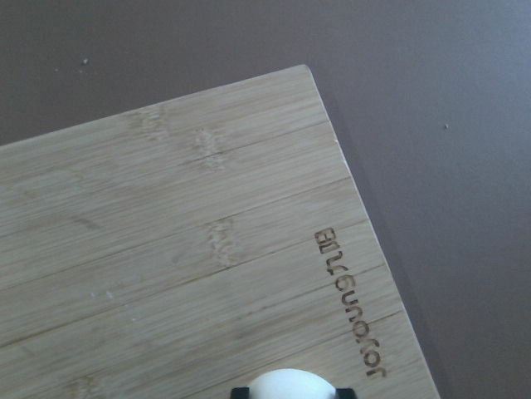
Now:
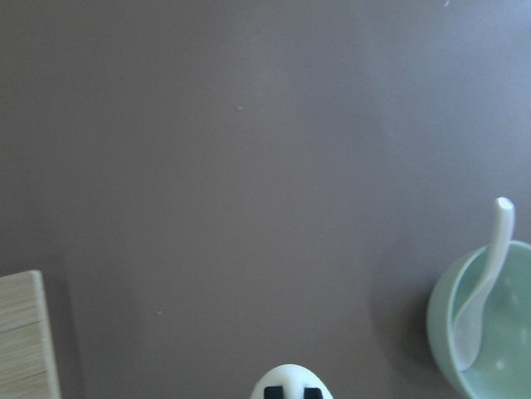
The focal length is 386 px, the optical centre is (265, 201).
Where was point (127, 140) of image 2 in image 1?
out of view
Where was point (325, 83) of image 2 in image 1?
out of view
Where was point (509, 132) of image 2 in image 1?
out of view
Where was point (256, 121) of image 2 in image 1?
out of view
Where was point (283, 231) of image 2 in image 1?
out of view
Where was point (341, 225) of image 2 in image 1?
out of view
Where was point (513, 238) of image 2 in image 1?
out of view
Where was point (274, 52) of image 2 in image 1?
out of view
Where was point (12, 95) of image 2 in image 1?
out of view
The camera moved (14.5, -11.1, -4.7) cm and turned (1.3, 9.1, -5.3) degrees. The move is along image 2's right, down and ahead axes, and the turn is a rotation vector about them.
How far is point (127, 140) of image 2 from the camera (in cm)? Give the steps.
Same point in image 1: out of view, so can't triangulate
Depth by eye ≈ 29.9 cm
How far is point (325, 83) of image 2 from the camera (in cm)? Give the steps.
Same point in image 1: out of view, so can't triangulate
Depth by eye ≈ 36.2 cm
